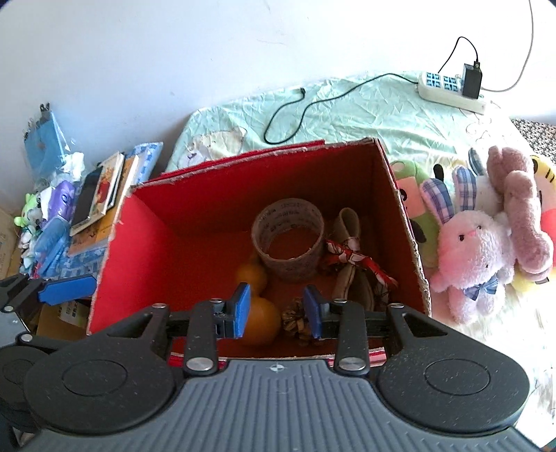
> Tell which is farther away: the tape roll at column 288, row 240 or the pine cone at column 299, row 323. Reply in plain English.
I think the tape roll.
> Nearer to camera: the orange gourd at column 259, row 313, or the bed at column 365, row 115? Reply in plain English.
The orange gourd.
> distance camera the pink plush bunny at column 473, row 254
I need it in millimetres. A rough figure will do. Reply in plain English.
It's roughly 176 millimetres from the lens.
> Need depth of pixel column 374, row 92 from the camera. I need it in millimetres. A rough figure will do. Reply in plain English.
489 millimetres, roughly.
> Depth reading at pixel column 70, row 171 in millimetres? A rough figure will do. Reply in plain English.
Roughly 602 millimetres.
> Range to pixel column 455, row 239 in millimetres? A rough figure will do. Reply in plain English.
Depth: 201 millimetres.
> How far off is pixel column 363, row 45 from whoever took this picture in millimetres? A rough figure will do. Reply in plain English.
Roughly 470 millimetres from the viewpoint.
